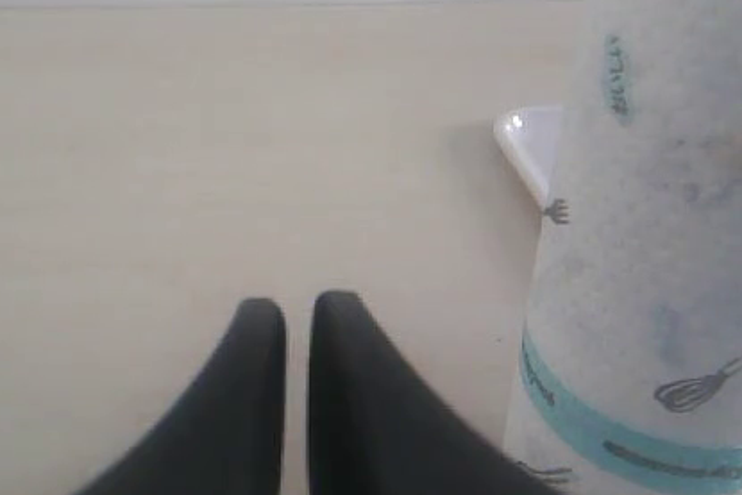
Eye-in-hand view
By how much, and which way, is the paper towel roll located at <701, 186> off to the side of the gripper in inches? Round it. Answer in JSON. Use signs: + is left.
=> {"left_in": -3}
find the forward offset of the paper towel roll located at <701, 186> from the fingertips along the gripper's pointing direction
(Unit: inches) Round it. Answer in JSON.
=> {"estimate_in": 3}
